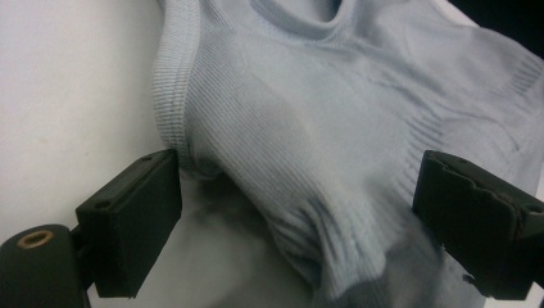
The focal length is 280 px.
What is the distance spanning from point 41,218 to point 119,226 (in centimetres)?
5.9

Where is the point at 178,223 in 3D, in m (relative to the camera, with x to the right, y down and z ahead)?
(-0.037, 0.028, 0.111)

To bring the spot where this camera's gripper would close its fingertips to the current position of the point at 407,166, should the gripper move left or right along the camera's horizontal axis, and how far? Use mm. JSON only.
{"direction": "right", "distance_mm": 42}

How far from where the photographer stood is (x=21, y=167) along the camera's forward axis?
103mm

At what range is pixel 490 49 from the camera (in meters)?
0.221

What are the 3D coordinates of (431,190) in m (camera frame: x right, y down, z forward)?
(0.049, 0.011, 0.085)

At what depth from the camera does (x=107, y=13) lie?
158mm

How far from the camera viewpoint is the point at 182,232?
110 millimetres

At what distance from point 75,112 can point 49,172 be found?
0.098ft

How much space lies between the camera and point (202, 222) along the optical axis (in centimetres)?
11.4

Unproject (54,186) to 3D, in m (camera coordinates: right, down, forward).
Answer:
(-0.081, 0.012, 0.103)

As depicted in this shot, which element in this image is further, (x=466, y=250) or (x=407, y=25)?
(x=407, y=25)

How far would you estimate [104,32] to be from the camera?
15.0 cm

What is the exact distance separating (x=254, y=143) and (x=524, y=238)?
2.68 inches

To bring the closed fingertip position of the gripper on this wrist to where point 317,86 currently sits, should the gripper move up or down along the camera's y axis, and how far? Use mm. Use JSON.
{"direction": "up", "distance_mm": 40}

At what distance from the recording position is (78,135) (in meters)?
0.116

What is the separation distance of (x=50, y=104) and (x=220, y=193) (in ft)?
0.272

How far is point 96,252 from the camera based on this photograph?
0.062 m

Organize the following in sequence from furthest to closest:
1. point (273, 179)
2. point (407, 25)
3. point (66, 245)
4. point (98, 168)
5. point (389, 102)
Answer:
point (407, 25)
point (389, 102)
point (98, 168)
point (273, 179)
point (66, 245)

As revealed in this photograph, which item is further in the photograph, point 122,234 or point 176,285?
point 176,285

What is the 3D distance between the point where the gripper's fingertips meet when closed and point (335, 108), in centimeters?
3.6

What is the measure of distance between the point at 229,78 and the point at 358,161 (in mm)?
55

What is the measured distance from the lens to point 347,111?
12.6 centimetres

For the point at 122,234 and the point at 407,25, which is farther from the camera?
the point at 407,25

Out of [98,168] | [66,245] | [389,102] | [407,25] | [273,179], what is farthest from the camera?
[407,25]

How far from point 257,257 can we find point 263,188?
0.046 metres

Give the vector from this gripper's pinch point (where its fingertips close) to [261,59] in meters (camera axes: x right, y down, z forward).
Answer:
(-0.014, -0.049, 0.008)
